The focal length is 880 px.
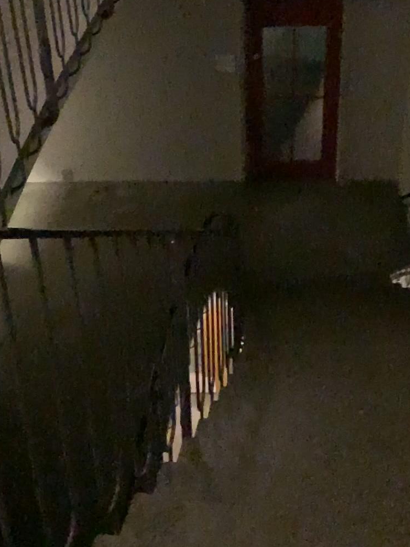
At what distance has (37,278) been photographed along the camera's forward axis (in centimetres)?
214

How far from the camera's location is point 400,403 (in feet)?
12.8

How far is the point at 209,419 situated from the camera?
351cm

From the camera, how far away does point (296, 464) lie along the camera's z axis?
2.94 metres

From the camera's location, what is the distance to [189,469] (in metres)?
2.83

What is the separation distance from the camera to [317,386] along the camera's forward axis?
421 centimetres
